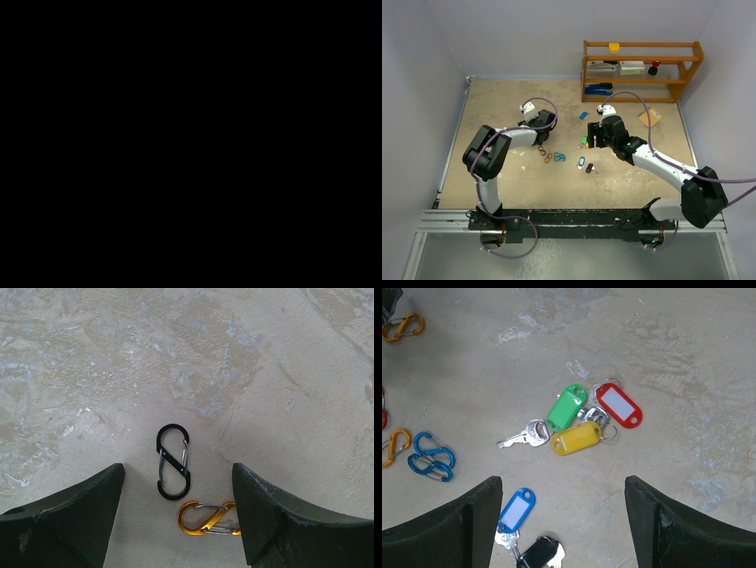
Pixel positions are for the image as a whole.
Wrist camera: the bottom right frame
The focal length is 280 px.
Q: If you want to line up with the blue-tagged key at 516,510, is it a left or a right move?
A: Pretty sure it's left.
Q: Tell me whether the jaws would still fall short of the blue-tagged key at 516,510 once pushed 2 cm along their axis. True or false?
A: true
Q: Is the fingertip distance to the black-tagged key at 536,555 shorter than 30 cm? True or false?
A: true
